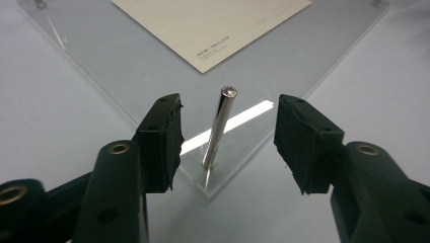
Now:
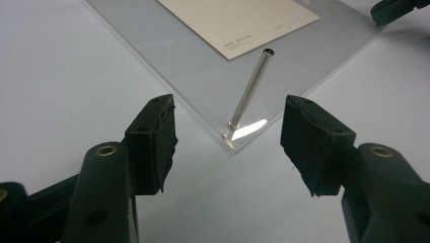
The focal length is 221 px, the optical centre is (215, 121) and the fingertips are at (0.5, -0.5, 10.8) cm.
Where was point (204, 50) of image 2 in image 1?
[172, 64]
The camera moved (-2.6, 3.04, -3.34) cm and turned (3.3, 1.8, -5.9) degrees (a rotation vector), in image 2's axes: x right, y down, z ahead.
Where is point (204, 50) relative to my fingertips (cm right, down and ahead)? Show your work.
In image 1: (172, 64)
Lens distortion: small
Without the rotation = (172, 64) rotated by (-3.3, -1.8, 5.9) degrees = (171, 73)
Shift in x = 171 - 204 = -33 px
Pixels from centre = 171 - 215 = -44 px
Depth = (focal length · move right - pixels from centre · move ahead) / shift = (221 · (-2.6) - (-44) · (-3.34)) / (-33) = (-574.6 - 146.96) / (-33) = -721.56 / (-33) = 21.9 cm
Right of the camera = (x - centre x) · depth / focal length = (204 - 215) · 21.9 / 221 = -1.1 cm
Down from the camera = (y - centre y) · depth / focal length = (50 - 121) · 21.9 / 221 = -7.0 cm
Offset = (right, down, depth) - fingertips = (-1.1, -7.0, 21.9) - (0.5, -0.5, 10.8) = (-1.6, -6.5, 11.1) cm
Would closing now pinch that exact spot? no
